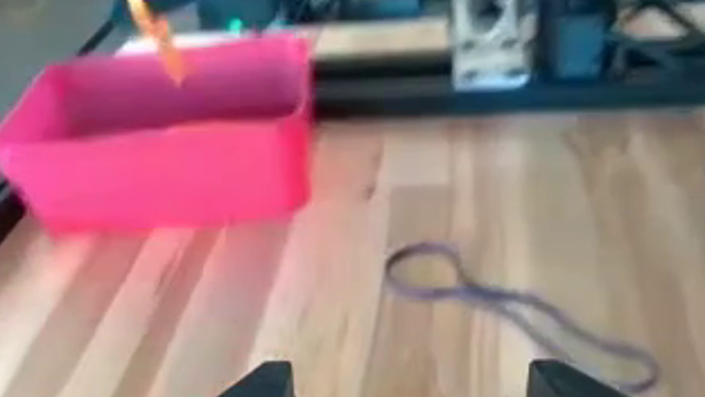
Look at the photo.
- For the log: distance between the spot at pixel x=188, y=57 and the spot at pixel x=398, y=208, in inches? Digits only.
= 7.2
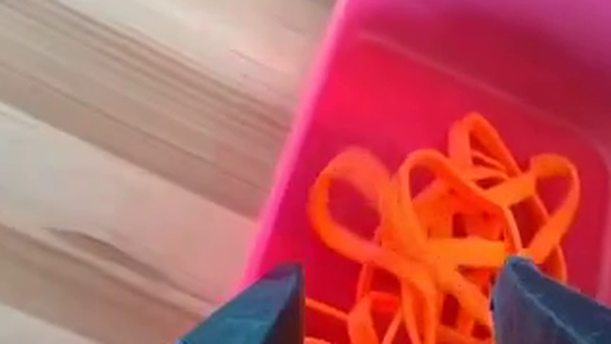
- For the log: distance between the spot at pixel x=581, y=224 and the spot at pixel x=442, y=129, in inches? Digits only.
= 2.1
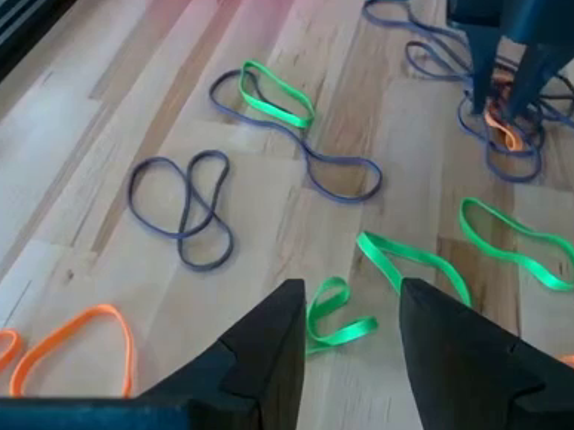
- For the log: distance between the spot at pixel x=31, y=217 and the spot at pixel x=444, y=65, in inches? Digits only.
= 11.6
